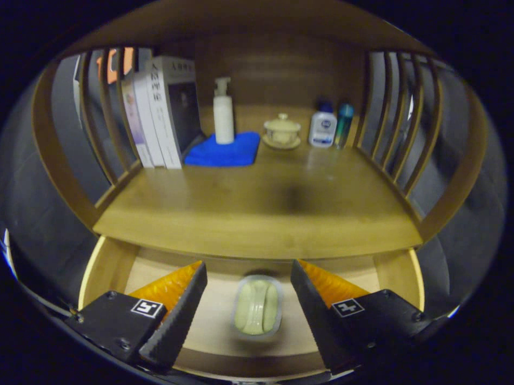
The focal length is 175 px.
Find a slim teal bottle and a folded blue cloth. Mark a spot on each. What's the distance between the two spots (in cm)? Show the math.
Slim teal bottle: at (343, 125), depth ≈ 35.3 cm
Folded blue cloth: at (224, 150), depth ≈ 34.9 cm
Gap in the image plane ≈ 30.0 cm
Depth gap = 35.3 - 34.9 = 0.4 cm
Distance = √(gap in the image plane² + depth gap²) = √(30.0² + 0.4²) = 30.0 cm
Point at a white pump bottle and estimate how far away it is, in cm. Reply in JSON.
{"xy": [223, 111], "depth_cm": 33.5}
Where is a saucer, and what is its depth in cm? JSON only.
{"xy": [281, 146], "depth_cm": 36.3}
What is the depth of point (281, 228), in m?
0.20
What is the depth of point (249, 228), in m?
0.21
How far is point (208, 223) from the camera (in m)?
0.21
